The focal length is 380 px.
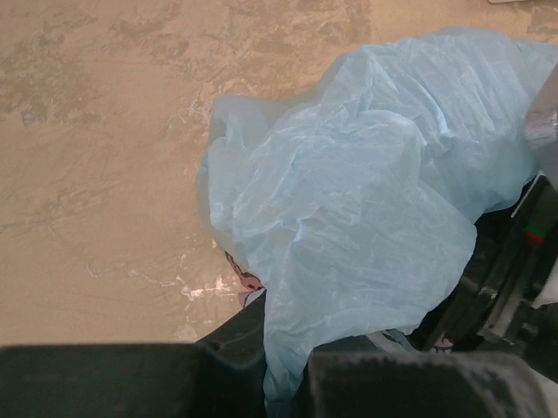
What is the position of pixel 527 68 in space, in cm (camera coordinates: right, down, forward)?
(8.6, -4.9, 12.1)

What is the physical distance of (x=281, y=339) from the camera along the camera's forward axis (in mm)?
81

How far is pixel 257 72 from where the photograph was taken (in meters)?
0.359

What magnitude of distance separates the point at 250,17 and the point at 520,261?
34.2 centimetres

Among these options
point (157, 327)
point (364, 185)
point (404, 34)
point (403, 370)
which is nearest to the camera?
point (403, 370)

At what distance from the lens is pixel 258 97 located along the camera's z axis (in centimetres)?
35.4

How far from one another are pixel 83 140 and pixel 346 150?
0.321 meters

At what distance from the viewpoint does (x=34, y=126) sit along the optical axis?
37.3 centimetres

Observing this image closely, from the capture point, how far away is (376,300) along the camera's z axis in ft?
0.332

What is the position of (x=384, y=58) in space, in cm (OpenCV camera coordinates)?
(3.7, -5.2, 12.6)

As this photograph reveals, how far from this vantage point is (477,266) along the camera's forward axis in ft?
0.406

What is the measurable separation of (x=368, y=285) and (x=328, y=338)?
0.088 feet

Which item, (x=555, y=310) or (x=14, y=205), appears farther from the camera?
(x=14, y=205)

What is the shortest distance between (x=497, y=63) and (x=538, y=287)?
78mm

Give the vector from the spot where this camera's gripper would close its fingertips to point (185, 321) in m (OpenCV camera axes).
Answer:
(-0.086, 0.069, 0.174)

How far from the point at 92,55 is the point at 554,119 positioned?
1.331 feet

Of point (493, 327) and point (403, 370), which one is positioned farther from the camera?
point (493, 327)

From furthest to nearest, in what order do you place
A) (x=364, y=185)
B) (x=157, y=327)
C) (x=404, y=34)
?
(x=404, y=34), (x=157, y=327), (x=364, y=185)

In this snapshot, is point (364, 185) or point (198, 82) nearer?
point (364, 185)

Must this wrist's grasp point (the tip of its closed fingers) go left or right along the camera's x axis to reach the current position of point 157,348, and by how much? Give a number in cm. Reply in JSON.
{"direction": "left", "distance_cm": 2.0}

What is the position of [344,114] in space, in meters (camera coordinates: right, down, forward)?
(0.022, -0.032, 0.124)

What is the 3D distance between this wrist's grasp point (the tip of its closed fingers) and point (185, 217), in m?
0.213

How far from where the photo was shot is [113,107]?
1.207 feet

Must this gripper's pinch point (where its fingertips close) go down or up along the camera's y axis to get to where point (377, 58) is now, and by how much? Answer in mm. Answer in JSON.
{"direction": "up", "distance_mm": 78}

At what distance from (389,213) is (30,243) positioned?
0.348 metres

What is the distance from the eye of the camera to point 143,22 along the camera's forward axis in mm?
382

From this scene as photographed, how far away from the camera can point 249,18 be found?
14.62 inches
